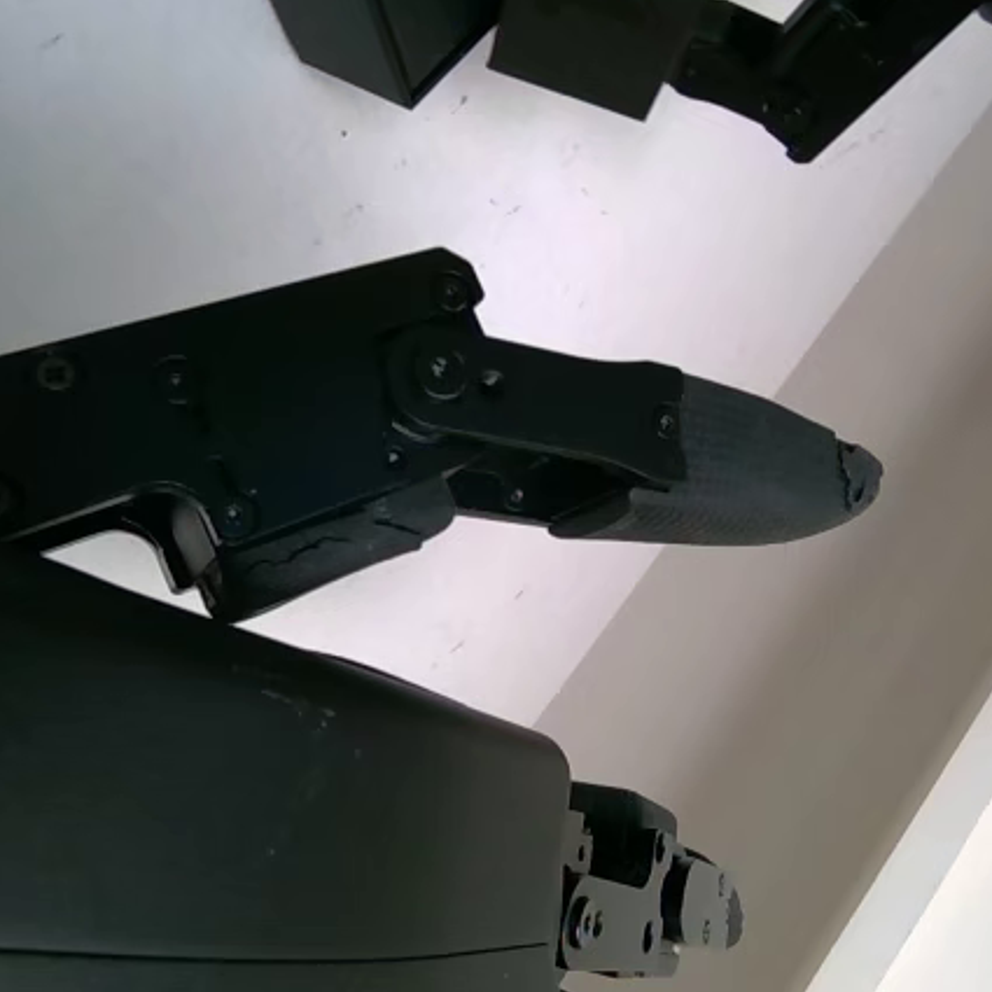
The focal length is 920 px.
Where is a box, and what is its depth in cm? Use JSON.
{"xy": [383, 17], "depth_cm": 18.8}
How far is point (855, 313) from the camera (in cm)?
80.1
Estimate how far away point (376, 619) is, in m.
0.415
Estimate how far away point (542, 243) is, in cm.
35.8
